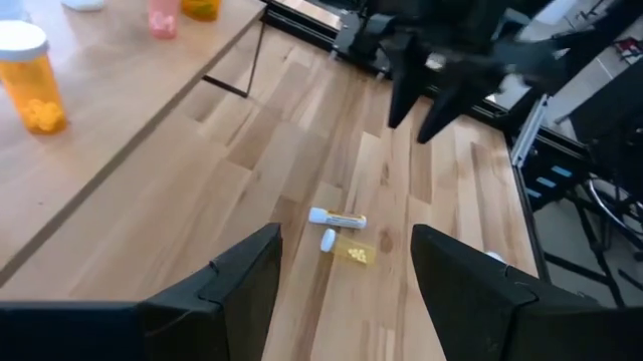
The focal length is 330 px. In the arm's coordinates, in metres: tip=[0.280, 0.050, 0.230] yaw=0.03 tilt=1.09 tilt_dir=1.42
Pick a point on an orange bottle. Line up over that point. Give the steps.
Orange bottle: at (27, 78)
Where the gripper would land: below the image
Offset right in the image ≈ -0.164 m
Offset up in the image ≈ 0.101 m
Image right, in the arm's axes = (cos(yaw), sin(yaw)) = (cos(0.03), sin(0.03)) = (1.000, 0.030)
Image up, in the arm's axes = (-sin(yaw), cos(yaw)) = (-0.030, 1.000)
Move = offset right · image right + offset up · image up = -0.164 · (1.000, 0.030) + 0.101 · (-0.030, 1.000) = (-0.167, 0.096) m
New position = tip + move = (0.280, 0.050) + (-0.167, 0.096) = (0.113, 0.146) m
Length of the move = √((-0.167)² + 0.096²) = 0.193 m
Already lined up (within 0.02 m)? 0.193 ≥ 0.02, so no
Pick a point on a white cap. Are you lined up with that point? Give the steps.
White cap: at (23, 36)
Where the gripper would land: below the image
Offset right in the image ≈ -0.165 m
Offset up in the image ≈ 0.111 m
Image right, in the arm's axes = (cos(yaw), sin(yaw)) = (cos(0.03), sin(0.03)) = (1.000, 0.030)
Image up, in the arm's axes = (-sin(yaw), cos(yaw)) = (-0.030, 1.000)
Move = offset right · image right + offset up · image up = -0.165 · (1.000, 0.030) + 0.111 · (-0.030, 1.000) = (-0.168, 0.106) m
New position = tip + move = (0.280, 0.050) + (-0.168, 0.106) = (0.112, 0.156) m
Length of the move = √((-0.168)² + 0.106²) = 0.199 m
Lined up (within 0.02 m)? 0.199 ≥ 0.02, so no
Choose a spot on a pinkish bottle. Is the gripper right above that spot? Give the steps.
Pinkish bottle: at (166, 26)
Where the gripper would land: below the image
Offset right in the image ≈ -0.136 m
Offset up in the image ≈ 0.244 m
Image right, in the arm's axes = (cos(yaw), sin(yaw)) = (cos(0.03), sin(0.03)) = (1.000, 0.030)
Image up, in the arm's axes = (-sin(yaw), cos(yaw)) = (-0.030, 1.000)
Move = offset right · image right + offset up · image up = -0.136 · (1.000, 0.030) + 0.244 · (-0.030, 1.000) = (-0.143, 0.240) m
New position = tip + move = (0.280, 0.050) + (-0.143, 0.240) = (0.137, 0.290) m
Length of the move = √((-0.143)² + 0.240²) = 0.279 m
Lined up (within 0.02 m)? 0.279 ≥ 0.02, so no
